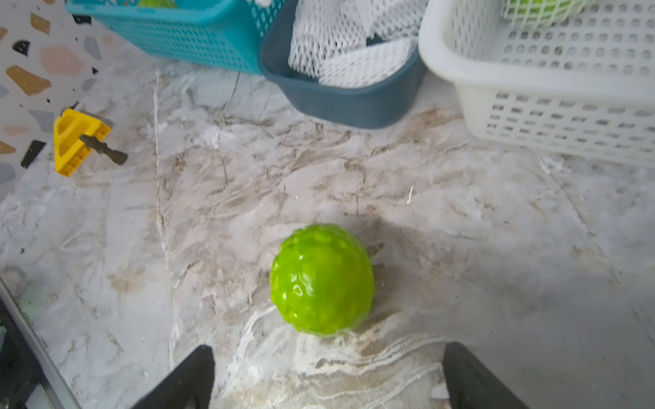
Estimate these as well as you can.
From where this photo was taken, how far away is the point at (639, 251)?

That's 174 millimetres.

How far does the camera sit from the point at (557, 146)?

About 195 millimetres.

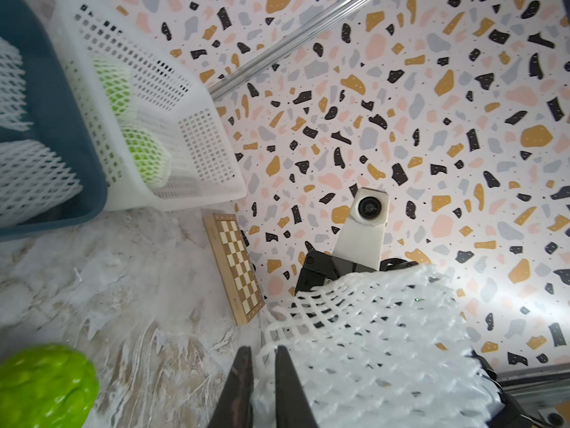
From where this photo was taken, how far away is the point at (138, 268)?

That's 321 millimetres.

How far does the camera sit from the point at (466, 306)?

About 674 millimetres.

